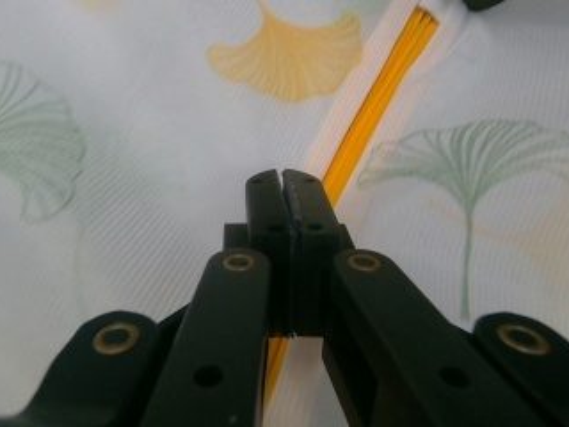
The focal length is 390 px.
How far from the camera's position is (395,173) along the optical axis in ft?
0.409

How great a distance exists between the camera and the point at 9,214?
10.5 centimetres

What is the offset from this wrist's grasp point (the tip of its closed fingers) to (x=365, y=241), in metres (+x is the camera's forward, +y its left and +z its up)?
(0.005, -0.023, -0.006)

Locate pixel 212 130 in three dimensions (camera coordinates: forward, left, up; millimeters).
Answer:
(121, 23, 26)

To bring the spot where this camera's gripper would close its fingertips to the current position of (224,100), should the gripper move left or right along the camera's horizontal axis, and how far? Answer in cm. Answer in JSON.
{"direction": "left", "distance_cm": 2.1}

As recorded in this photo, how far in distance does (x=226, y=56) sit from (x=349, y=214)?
2.65 inches

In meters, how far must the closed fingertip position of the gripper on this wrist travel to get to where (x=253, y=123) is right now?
0.035

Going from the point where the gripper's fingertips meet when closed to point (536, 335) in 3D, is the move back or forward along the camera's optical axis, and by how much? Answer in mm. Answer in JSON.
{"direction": "back", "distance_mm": 55}

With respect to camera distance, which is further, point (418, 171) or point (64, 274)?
point (418, 171)

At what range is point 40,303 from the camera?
100 mm

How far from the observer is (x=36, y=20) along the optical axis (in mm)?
125

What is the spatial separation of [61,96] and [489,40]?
0.151 metres

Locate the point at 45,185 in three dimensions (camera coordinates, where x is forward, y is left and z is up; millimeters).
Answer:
(109, 71, 8)

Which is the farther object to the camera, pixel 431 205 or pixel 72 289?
pixel 431 205

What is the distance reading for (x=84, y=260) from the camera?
10.4 cm

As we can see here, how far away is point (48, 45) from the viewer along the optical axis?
123mm

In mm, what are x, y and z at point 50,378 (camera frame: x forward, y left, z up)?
(46, 29, -21)

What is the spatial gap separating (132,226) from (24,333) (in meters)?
0.040

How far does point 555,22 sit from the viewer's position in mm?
153

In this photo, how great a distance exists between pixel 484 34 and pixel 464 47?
11 millimetres

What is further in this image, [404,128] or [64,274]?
[404,128]

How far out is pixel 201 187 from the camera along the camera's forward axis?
0.378 ft

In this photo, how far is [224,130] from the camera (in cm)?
12.2

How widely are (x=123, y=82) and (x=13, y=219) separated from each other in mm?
54

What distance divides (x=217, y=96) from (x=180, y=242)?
50 millimetres
